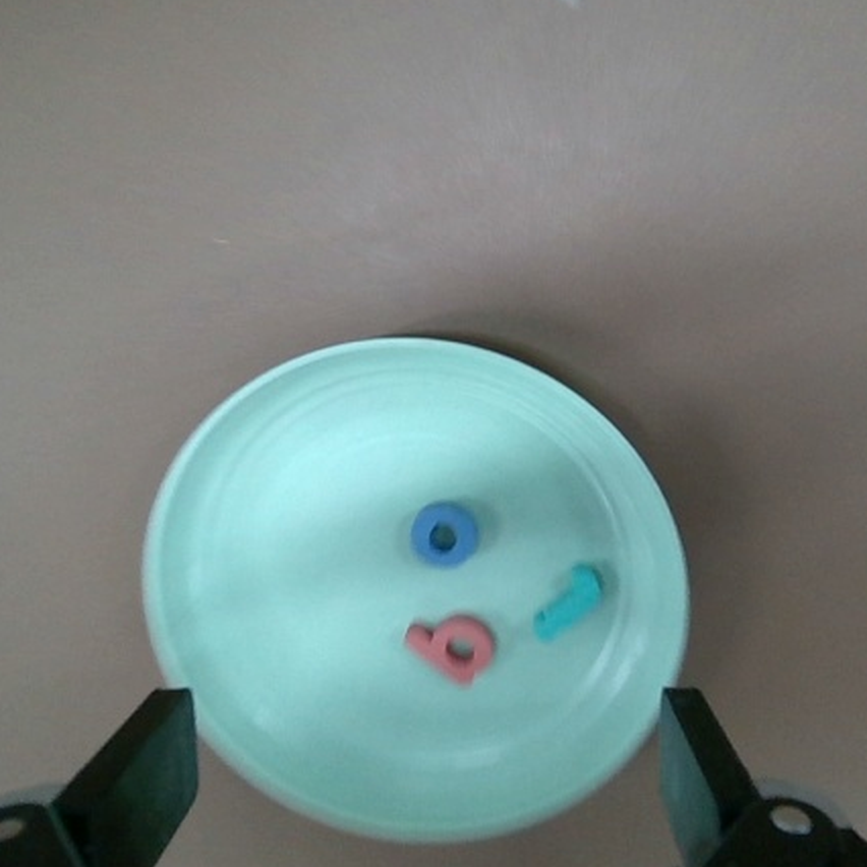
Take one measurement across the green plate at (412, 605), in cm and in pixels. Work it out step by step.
Physical size ≈ 19.8 cm
Opposite edges: (279, 366), (555, 816)
Size in the image = √((555 − 279)² + (816 − 366)²) = 528 px
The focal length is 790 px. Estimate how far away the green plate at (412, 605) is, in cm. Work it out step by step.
Depth = focal length × physical size / size in the image = 790 × 19.8 / 528 = 29.6 cm
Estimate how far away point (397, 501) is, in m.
0.30
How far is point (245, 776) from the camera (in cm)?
33.3
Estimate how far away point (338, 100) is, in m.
0.27
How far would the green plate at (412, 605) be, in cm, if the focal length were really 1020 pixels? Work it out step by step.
Depth = focal length × physical size / size in the image = 1020 × 19.8 / 528 = 38.2 cm
